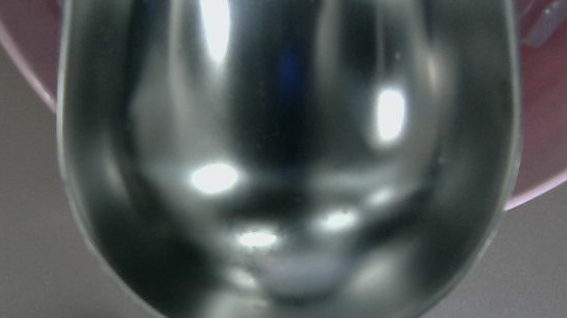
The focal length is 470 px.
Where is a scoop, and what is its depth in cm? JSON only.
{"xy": [279, 162], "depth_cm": 11.4}
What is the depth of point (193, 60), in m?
0.113
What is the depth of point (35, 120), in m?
0.209
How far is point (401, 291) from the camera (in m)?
0.105
